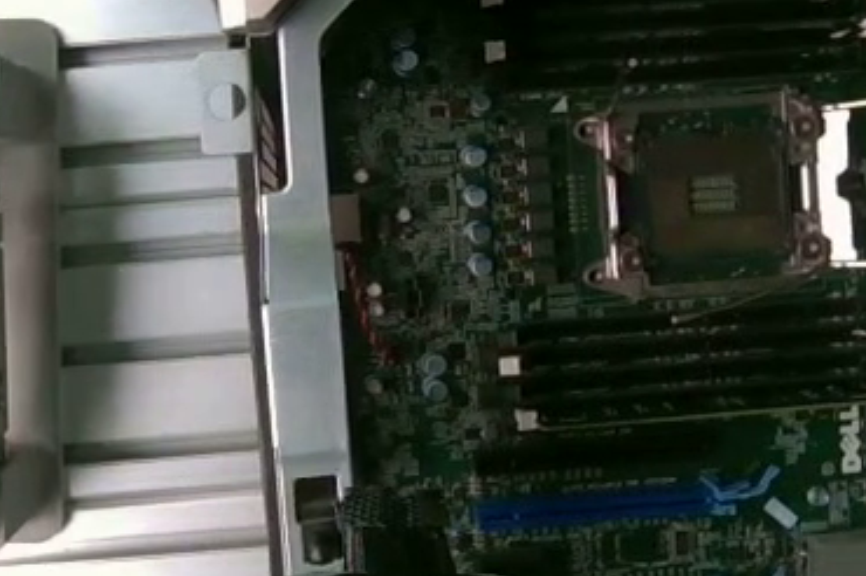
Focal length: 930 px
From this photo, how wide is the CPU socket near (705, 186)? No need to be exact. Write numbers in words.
eighty-five millimetres
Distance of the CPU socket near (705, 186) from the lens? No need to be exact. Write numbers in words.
three hundred fifty-two millimetres
